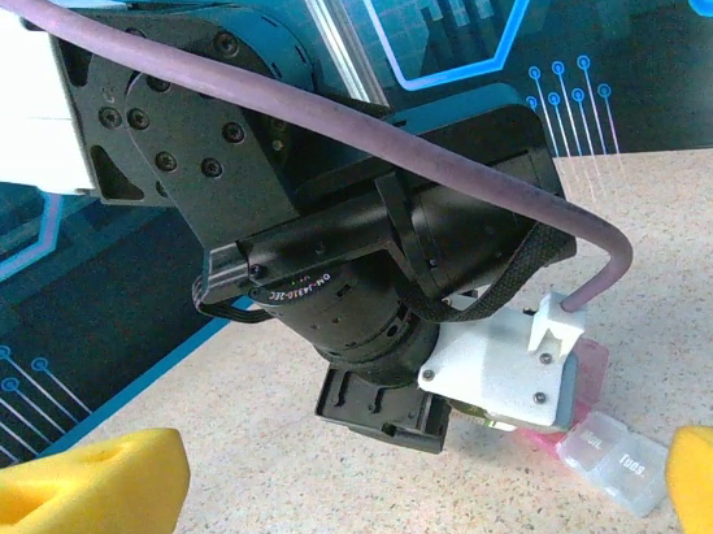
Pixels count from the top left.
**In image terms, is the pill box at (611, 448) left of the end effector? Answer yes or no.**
No

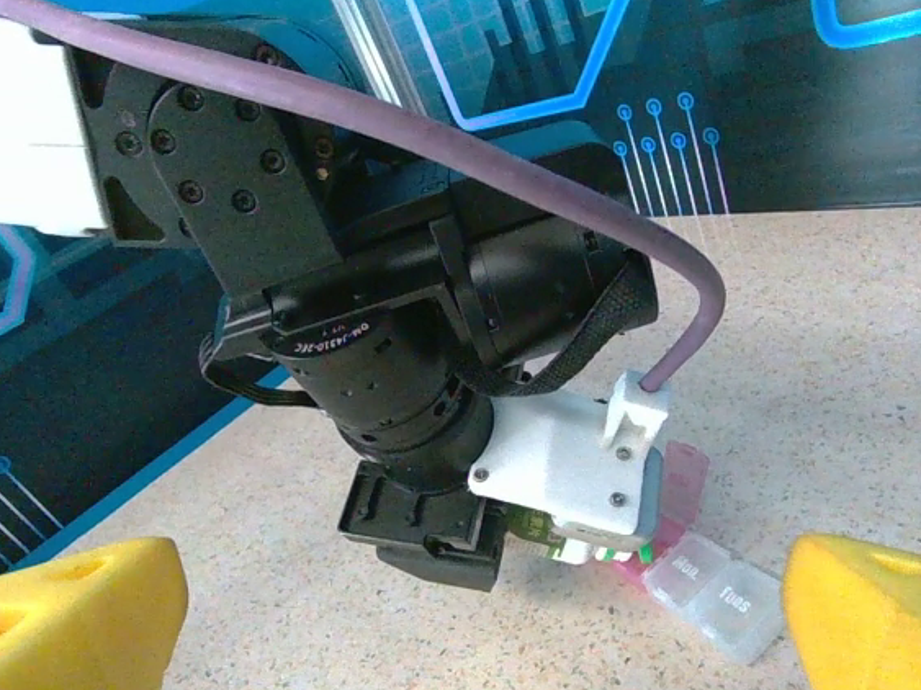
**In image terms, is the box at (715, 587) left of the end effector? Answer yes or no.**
No

